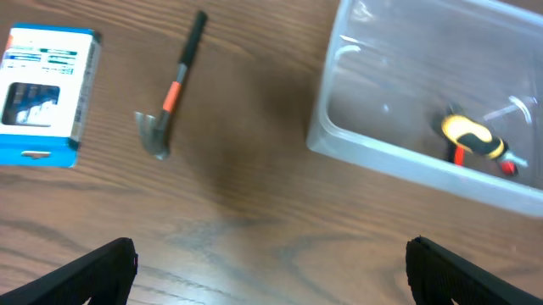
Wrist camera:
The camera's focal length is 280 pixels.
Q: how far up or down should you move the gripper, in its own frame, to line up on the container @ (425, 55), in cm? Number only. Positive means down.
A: -2.8
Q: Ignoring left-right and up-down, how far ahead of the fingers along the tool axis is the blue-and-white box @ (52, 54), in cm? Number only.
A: 22.8
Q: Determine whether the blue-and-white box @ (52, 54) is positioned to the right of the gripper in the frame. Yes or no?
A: no
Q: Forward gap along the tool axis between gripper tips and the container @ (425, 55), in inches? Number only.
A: 12.5
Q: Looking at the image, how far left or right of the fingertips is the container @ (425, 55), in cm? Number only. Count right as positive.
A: 20.5
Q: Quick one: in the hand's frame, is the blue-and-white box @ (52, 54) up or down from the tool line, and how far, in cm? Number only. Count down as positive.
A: -3.9
